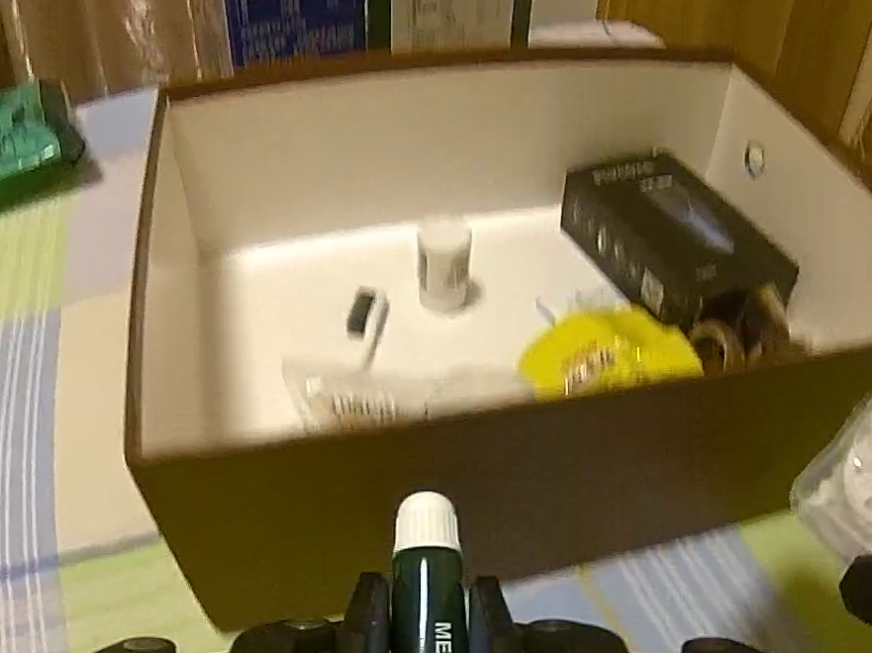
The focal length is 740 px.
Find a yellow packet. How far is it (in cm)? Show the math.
Position in the image: (590, 350)
Endpoints: (520, 360), (687, 339)
Apparent size = sqrt((687 - 520)^2 + (360 - 339)^2) = 168 px
Actual size ≈ 8.3 cm
Distance from the camera = focal length * actual size / apparent size = 740 * 8.3 / 168 = 36.6 cm
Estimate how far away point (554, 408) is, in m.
0.21
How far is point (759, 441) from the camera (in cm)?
25.4
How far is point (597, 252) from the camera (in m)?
0.42
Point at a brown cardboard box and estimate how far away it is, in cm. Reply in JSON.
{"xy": [260, 162], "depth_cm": 38.5}
